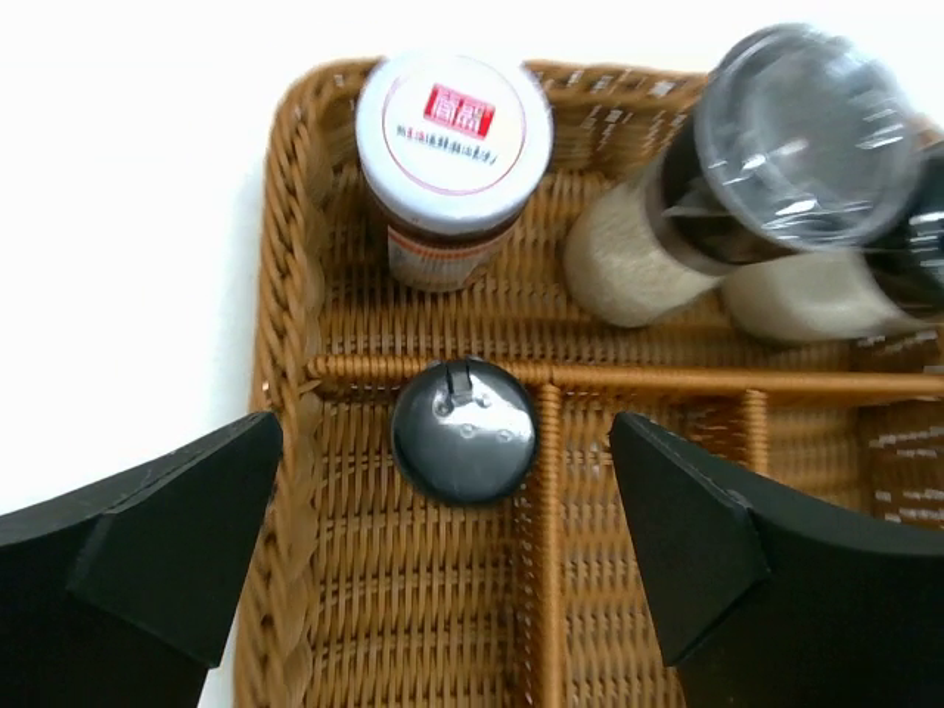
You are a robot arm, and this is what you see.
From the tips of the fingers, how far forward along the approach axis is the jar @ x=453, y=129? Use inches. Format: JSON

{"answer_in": 3.4}

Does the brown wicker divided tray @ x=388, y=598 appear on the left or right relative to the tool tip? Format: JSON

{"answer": "left"}

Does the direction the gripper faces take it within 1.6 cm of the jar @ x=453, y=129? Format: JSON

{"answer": false}

